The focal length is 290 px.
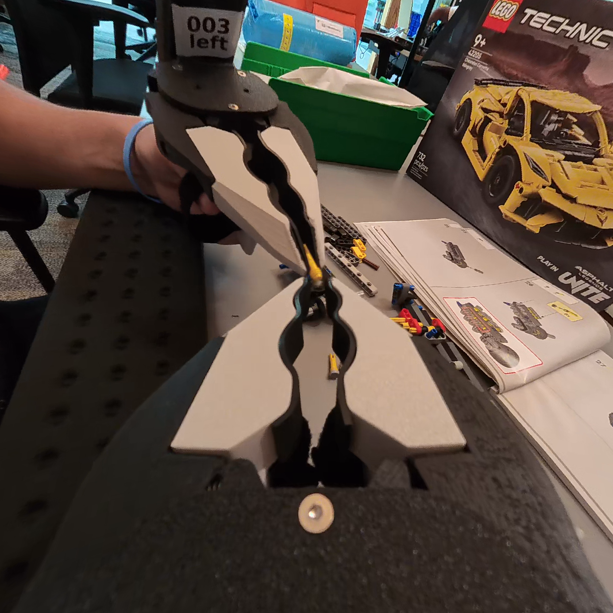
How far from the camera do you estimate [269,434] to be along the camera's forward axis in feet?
0.22

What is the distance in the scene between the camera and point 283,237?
0.15 meters

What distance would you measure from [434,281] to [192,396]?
0.32 meters

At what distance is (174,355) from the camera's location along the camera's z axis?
0.637ft

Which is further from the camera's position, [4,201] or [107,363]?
[4,201]

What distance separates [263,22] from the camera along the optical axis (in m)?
0.94

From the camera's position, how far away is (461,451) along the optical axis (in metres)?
0.06

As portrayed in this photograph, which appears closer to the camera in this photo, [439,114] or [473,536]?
[473,536]

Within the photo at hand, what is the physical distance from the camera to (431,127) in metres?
0.50

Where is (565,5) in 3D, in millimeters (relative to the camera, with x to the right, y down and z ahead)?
(302, -350, 332)

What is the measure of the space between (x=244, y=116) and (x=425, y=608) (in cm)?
22.0

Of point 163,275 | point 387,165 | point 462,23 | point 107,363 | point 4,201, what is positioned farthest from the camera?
point 462,23

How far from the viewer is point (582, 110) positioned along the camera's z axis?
1.099ft

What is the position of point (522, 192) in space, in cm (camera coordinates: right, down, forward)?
(30.7, -16.1, 40.3)

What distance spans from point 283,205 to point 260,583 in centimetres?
16.6

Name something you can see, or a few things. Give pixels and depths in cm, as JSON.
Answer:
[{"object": "pin", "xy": [314, 269], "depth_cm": 14.9}, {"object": "green bin", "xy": [350, 127], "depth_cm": 47.1}, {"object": "set box", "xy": [539, 131], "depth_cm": 37.3}]

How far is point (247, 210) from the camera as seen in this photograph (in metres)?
0.15

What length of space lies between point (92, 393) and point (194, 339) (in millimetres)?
62
